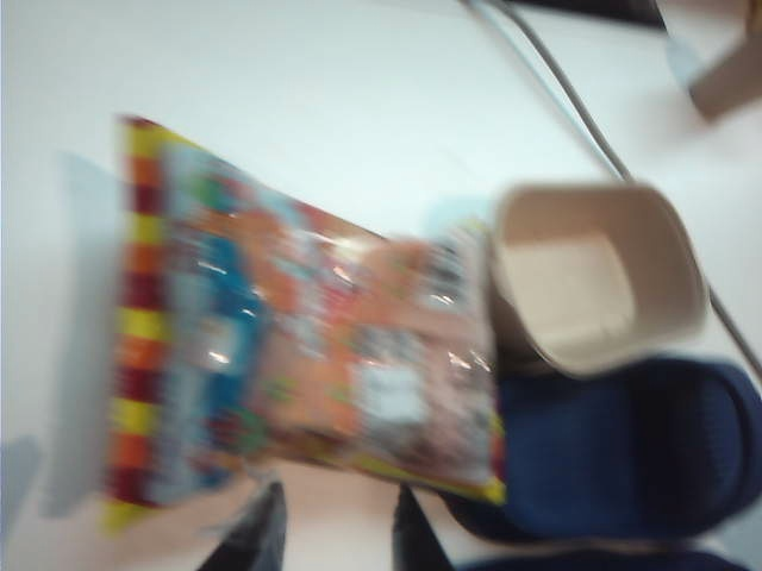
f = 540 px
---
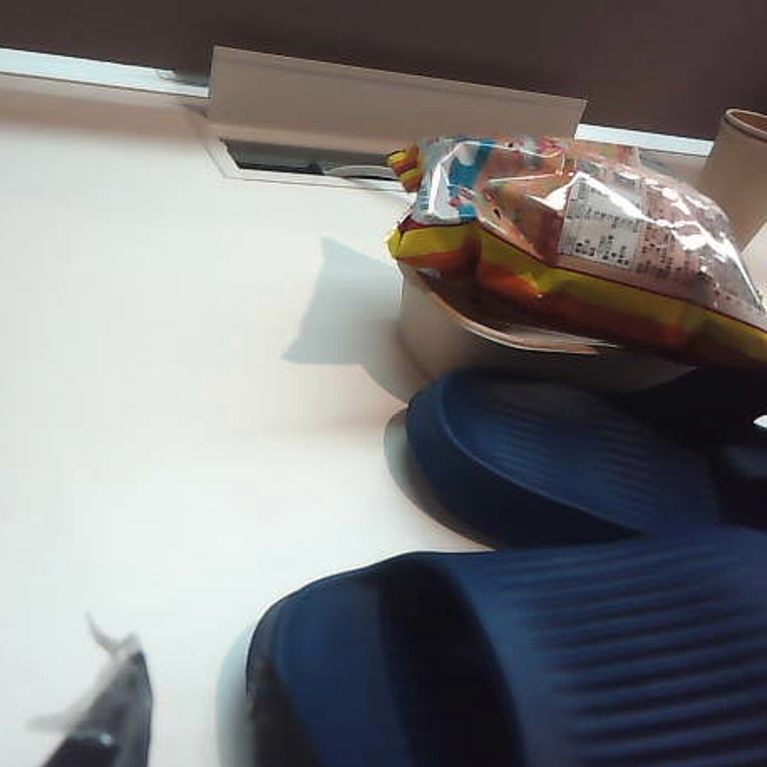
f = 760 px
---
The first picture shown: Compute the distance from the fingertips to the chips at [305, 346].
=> 0.102 meters
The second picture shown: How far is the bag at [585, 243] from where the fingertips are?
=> 0.283 meters
